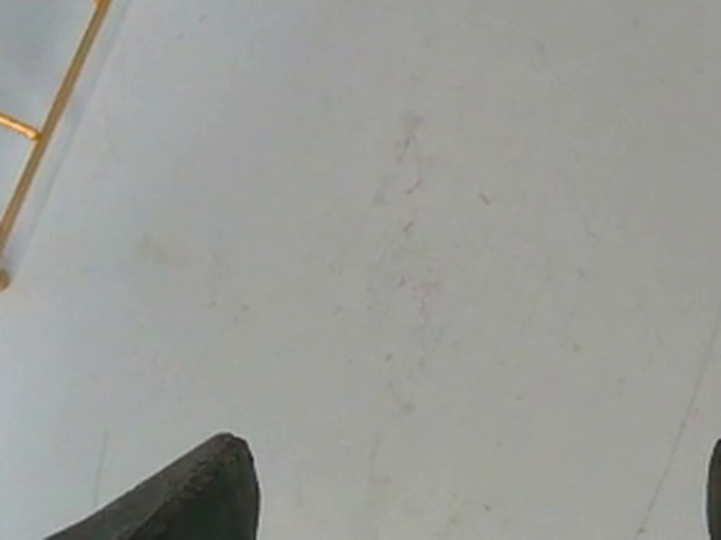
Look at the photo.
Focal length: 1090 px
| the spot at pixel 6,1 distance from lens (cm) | 66.1 |
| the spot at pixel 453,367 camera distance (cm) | 47.7 |
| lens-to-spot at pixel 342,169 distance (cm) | 53.1 |
